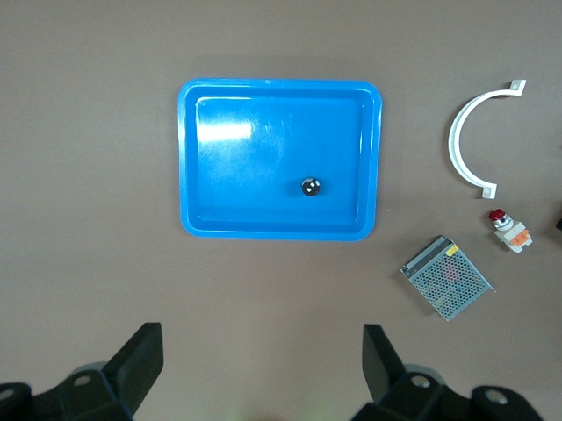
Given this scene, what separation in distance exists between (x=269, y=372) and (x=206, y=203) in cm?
35.2

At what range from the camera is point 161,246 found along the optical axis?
0.626 meters

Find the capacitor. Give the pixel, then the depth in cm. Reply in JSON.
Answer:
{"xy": [309, 186], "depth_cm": 55.3}

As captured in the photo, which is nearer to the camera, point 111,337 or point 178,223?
point 178,223

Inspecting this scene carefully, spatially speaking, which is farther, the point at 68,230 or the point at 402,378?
the point at 68,230

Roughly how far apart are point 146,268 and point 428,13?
0.661 metres

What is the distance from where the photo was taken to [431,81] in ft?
1.874

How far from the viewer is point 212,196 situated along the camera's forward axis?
60.9cm

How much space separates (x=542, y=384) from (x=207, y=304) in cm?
67.1

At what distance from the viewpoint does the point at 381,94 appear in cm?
57.6

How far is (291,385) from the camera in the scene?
2.200 ft

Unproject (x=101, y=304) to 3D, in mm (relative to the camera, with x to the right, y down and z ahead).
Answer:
(-349, 174, 647)

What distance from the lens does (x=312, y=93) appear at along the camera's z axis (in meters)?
0.564

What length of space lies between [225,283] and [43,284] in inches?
13.71

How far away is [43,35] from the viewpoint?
567mm

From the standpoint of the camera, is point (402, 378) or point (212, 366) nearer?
point (402, 378)

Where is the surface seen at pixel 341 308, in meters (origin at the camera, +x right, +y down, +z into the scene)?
(0.108, 0.178, 0.642)

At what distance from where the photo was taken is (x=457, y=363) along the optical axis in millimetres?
658
